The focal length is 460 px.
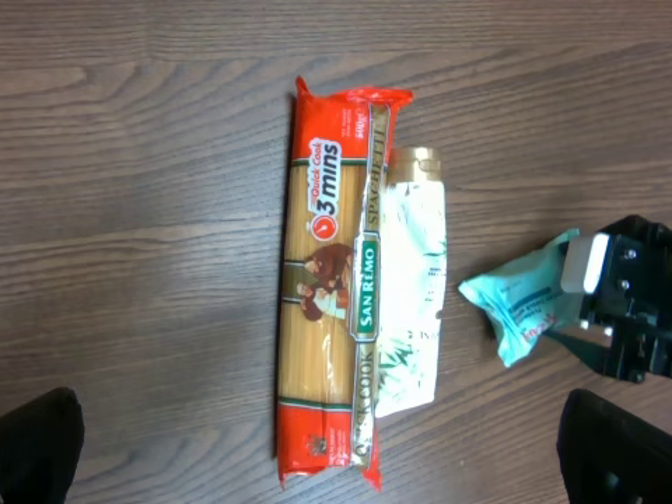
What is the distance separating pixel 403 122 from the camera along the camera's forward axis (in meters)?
0.40

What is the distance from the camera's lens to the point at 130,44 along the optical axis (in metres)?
0.33

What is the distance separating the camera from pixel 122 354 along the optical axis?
32.9cm

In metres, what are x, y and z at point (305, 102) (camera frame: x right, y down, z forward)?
(-0.023, -0.112, 0.342)

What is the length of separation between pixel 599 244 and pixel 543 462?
0.797 ft

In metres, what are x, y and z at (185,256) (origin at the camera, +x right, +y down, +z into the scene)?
(-0.115, 0.004, 0.342)

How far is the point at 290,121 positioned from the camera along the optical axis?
0.37 metres

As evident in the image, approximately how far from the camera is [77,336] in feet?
1.05

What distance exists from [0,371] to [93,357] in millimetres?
61

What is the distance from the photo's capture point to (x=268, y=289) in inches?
14.19

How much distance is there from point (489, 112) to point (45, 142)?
0.37 m

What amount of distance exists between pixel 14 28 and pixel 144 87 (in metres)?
0.09

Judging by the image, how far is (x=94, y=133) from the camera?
1.060 ft

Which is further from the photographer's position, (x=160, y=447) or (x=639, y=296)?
(x=160, y=447)

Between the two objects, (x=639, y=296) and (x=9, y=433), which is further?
(x=639, y=296)

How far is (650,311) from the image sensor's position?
1.043ft

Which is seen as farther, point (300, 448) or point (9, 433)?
point (300, 448)

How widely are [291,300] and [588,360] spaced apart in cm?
23.3

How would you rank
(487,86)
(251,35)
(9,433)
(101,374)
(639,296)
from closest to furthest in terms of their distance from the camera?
(9,433), (639,296), (101,374), (251,35), (487,86)

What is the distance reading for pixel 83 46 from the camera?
0.32 metres

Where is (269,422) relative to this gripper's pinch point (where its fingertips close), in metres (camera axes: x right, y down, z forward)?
(-0.048, 0.102, 0.266)

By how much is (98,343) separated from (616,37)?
1.804 feet

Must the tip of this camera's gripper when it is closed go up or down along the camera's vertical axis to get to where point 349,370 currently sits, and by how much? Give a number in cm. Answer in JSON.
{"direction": "down", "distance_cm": 5.3}

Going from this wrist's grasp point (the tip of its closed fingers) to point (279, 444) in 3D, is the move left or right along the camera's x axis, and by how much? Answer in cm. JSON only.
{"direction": "left", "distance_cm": 3.7}

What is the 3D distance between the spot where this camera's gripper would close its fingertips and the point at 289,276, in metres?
0.25

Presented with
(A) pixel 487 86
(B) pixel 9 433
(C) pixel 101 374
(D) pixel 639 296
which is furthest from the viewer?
(A) pixel 487 86

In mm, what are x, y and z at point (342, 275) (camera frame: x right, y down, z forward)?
(4, 17, 336)
